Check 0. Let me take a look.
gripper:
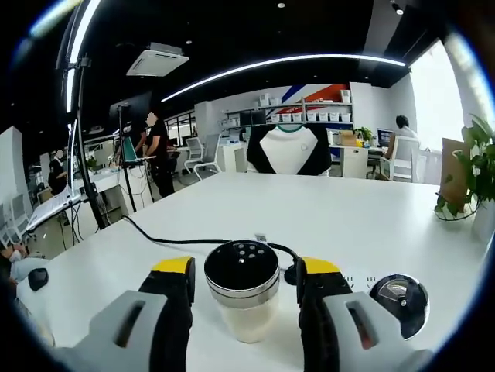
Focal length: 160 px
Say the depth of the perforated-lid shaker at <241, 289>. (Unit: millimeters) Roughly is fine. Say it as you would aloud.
eighty-two millimetres
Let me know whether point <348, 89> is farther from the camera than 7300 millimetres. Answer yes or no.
no
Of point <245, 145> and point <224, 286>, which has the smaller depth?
point <224, 286>
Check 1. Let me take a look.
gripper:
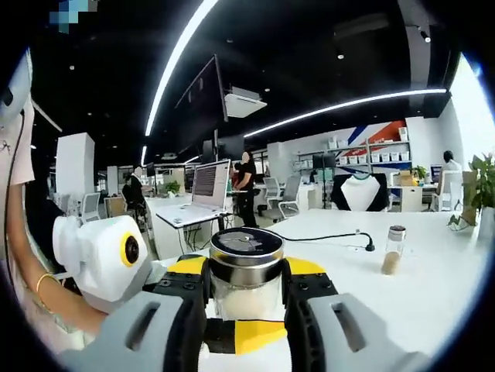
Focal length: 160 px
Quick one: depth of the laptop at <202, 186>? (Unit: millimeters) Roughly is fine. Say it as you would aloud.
eight hundred ninety millimetres
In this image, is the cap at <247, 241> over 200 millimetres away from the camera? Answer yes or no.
no
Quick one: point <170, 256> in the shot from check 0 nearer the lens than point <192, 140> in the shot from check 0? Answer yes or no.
yes
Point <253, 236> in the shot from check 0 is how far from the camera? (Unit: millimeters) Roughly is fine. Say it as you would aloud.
three hundred thirty millimetres
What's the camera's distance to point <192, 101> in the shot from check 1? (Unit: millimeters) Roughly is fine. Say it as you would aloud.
seven hundred fifty-one millimetres
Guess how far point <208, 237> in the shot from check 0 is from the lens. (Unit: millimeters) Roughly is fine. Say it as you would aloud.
three hundred thirty-five millimetres
